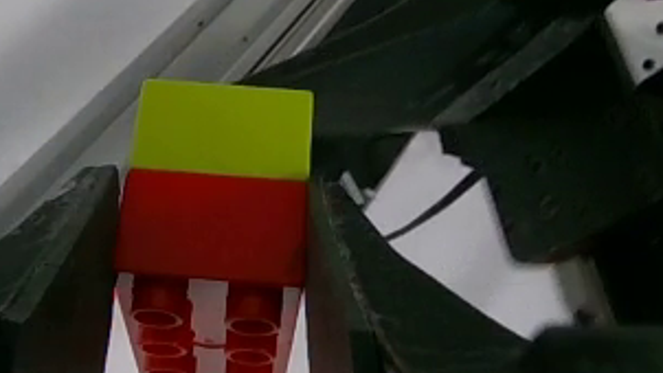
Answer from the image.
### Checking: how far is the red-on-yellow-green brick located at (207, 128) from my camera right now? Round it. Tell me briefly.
In this image, the depth of the red-on-yellow-green brick located at (207, 128) is roughly 15 cm.

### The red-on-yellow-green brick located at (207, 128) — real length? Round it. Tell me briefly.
The span of the red-on-yellow-green brick located at (207, 128) along its longest direction is 3 cm.

